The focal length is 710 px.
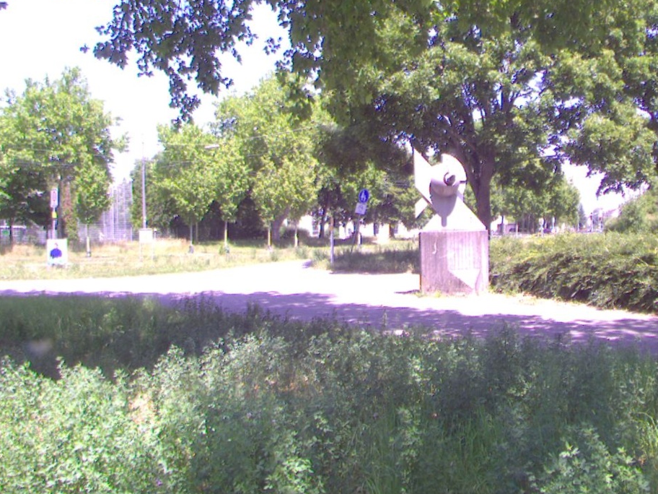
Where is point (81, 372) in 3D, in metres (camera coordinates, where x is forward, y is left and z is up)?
(7.52, 2.50, -1.23)

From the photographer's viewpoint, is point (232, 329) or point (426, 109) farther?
point (426, 109)

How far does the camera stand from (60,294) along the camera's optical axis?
61.0ft

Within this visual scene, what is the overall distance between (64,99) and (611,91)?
4582 cm

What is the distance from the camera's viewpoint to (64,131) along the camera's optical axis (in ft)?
183

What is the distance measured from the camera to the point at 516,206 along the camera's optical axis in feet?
220

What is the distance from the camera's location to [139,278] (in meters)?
24.5

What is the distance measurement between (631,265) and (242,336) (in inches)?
305

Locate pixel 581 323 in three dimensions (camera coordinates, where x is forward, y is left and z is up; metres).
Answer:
(10.88, -3.99, -1.16)

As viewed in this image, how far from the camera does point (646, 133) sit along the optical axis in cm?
2429

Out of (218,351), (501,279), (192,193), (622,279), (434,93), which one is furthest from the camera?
(192,193)

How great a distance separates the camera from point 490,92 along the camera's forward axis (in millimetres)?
20758

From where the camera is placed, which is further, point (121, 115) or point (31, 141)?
point (121, 115)

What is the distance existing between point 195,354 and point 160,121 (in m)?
59.6

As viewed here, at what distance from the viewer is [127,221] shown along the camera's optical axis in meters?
77.2

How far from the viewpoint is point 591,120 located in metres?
20.6

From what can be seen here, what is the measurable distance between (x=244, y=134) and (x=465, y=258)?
5663 centimetres

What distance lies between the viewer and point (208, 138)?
211ft

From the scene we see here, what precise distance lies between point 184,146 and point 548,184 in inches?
1614

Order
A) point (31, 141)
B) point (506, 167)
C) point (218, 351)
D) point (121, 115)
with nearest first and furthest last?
1. point (218, 351)
2. point (506, 167)
3. point (31, 141)
4. point (121, 115)

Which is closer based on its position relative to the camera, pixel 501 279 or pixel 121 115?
pixel 501 279

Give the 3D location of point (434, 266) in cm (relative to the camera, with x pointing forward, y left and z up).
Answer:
(1578, -240, -41)

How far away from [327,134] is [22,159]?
42.7 metres
